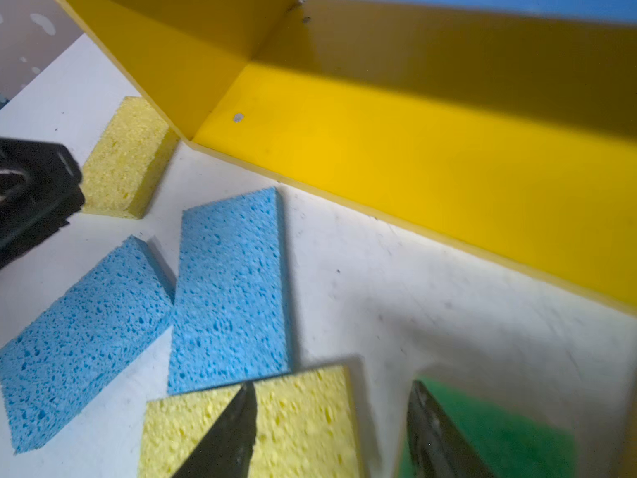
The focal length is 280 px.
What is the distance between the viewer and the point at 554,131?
0.175 metres

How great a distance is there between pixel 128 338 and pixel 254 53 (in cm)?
26.1

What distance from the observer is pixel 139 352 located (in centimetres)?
19.9

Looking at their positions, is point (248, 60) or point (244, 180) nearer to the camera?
point (244, 180)

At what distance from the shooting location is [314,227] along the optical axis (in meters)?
0.205

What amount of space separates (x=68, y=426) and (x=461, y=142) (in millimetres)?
318

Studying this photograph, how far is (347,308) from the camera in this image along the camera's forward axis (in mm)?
177

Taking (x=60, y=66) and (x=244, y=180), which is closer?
(x=244, y=180)

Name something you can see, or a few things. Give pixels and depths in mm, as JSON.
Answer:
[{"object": "yellow sponge", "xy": [302, 420], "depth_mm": 147}, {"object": "green sponge", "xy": [495, 434], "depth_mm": 122}]

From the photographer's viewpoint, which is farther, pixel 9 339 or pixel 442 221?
pixel 9 339

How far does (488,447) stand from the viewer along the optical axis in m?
0.121

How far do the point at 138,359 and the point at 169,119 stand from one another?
0.174m

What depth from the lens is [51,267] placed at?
0.251m

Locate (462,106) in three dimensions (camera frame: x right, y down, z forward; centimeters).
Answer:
(10.7, -9.1, 19.9)

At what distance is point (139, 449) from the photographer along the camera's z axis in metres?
0.177

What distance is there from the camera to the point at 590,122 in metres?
0.171

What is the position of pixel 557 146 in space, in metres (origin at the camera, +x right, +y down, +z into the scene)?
(0.155, -0.056, 0.171)

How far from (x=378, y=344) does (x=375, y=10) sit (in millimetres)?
285
